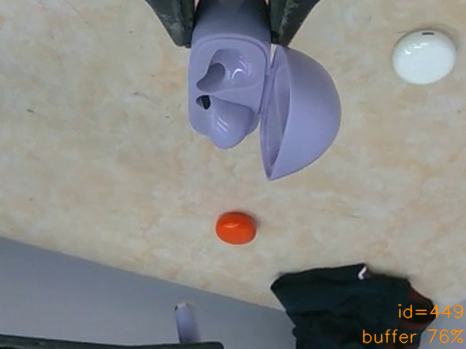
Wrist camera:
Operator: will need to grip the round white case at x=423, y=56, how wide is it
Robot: around 4.9 centimeters
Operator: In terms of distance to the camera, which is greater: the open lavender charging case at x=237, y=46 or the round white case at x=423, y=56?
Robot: the round white case
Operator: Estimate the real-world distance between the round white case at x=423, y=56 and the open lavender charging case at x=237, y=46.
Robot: around 32.4 centimeters
